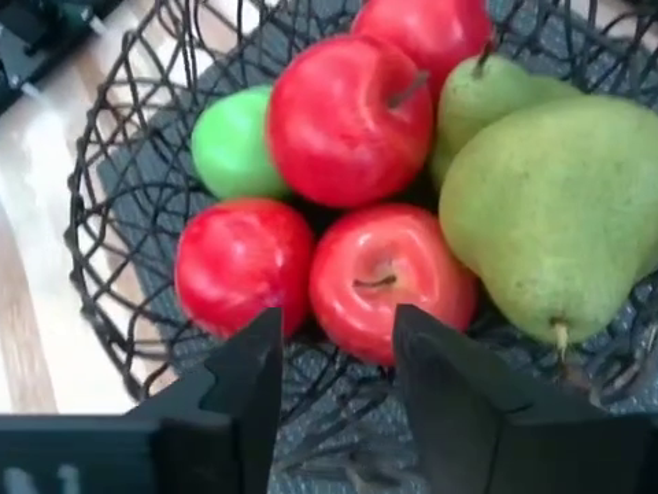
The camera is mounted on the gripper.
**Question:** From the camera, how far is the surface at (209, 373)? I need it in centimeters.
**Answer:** I'd estimate 6.9 cm.

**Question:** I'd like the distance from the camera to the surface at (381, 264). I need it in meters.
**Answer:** It's about 0.206 m away.

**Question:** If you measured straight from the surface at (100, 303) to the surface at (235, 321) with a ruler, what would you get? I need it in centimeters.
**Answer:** That's roughly 19.6 cm.

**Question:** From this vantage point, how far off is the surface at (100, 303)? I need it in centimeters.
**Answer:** It's about 36.1 cm away.

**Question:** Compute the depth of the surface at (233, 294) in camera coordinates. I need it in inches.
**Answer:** I'd estimate 8.7 in.

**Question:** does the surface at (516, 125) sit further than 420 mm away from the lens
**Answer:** Nope.

